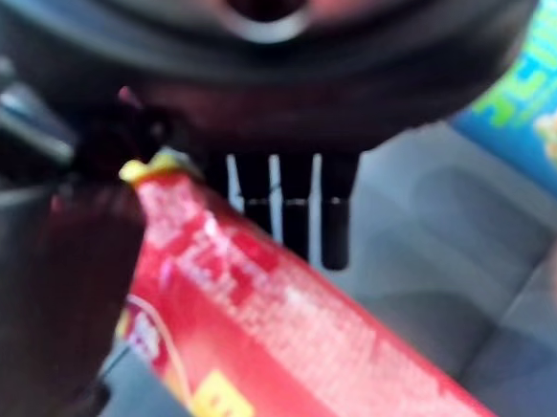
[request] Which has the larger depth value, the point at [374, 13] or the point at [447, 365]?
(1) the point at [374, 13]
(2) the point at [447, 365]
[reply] (2)
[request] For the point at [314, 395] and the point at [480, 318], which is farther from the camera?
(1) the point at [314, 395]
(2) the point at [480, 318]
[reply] (2)
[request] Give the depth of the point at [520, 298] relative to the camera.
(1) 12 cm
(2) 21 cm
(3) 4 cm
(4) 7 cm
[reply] (2)
